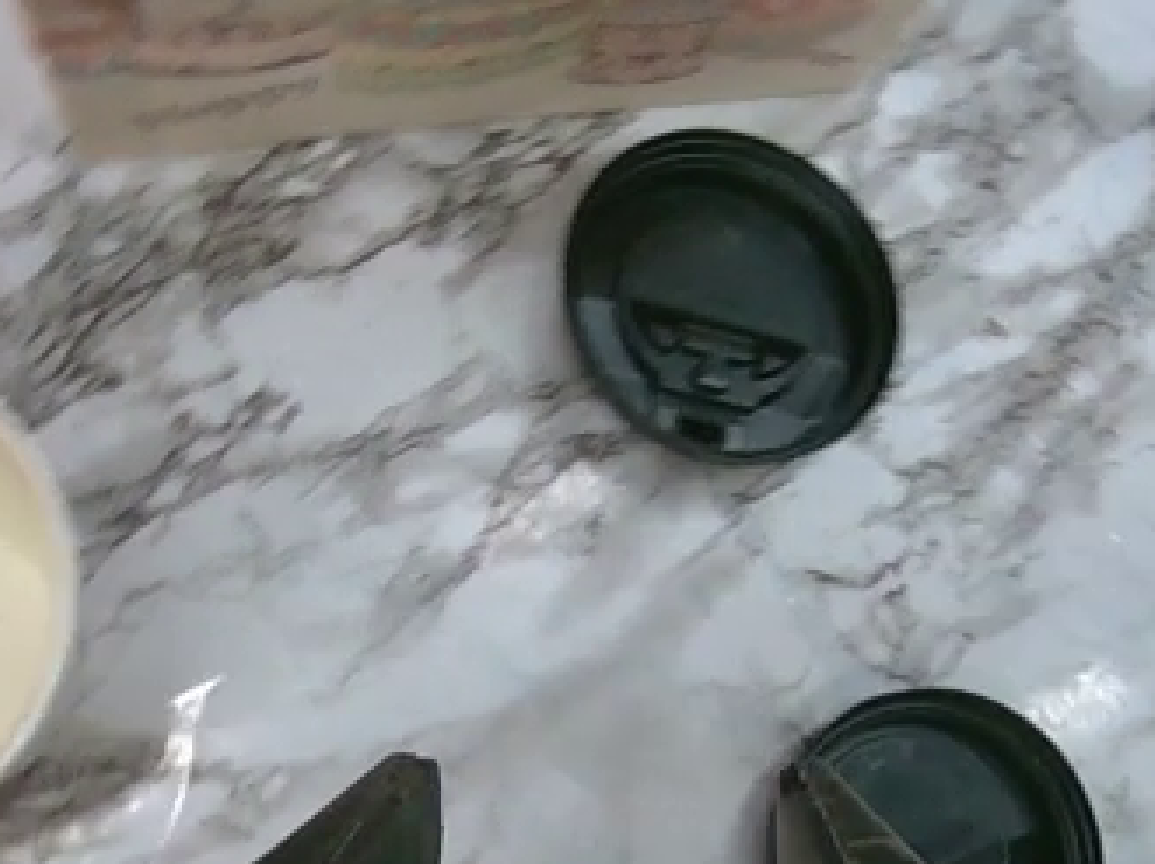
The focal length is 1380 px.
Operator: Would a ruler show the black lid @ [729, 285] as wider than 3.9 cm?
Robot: Yes
